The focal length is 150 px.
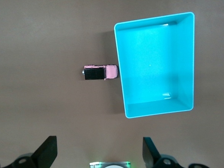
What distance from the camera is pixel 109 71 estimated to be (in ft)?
1.775

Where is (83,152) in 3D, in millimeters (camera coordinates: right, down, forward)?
(-130, 316, 669)

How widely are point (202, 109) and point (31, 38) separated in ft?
2.428

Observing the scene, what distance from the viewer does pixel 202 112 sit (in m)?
0.618

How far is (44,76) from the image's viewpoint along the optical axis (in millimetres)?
578

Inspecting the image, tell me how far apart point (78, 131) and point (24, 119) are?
240mm

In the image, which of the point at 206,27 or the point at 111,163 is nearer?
the point at 206,27

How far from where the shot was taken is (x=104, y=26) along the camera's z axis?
532mm

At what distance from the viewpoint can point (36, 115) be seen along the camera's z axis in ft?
2.034

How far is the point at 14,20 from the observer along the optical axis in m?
0.523

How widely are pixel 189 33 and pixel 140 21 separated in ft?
0.507

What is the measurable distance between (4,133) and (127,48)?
651 millimetres

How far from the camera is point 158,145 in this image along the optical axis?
660 mm

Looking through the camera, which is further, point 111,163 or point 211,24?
point 111,163

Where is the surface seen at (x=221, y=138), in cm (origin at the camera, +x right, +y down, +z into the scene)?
(48.9, 24.2, 65.0)

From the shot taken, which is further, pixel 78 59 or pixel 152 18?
pixel 78 59

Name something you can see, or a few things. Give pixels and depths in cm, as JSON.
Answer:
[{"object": "turquoise bin", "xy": [155, 66], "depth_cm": 57.1}, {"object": "pink jeep toy", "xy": [100, 72], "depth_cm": 53.0}]

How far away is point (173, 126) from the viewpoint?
635mm
